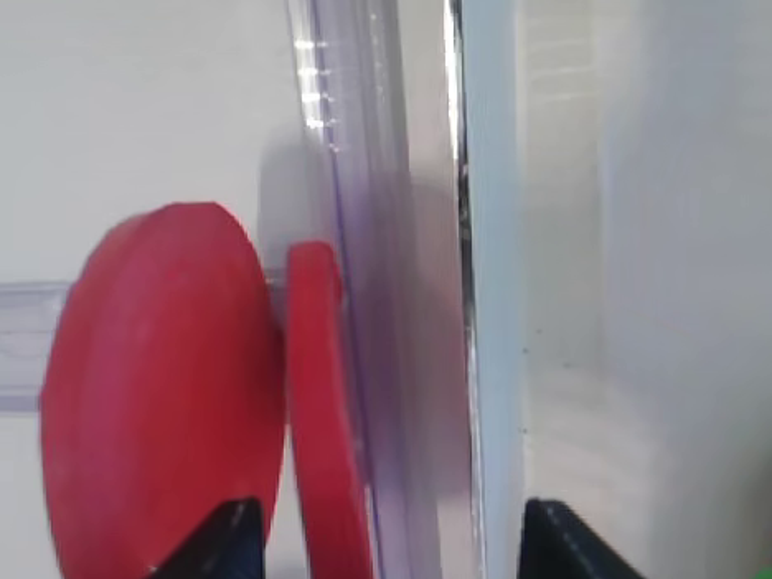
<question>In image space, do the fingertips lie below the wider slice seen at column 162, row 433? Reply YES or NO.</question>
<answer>YES</answer>
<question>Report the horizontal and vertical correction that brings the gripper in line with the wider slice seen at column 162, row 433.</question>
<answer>1.4 in left, 0.4 in up</answer>
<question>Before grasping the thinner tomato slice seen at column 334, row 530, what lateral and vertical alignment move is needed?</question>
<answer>0.3 in left, 0.1 in up</answer>
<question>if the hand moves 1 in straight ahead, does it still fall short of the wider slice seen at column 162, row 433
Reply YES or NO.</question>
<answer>NO</answer>
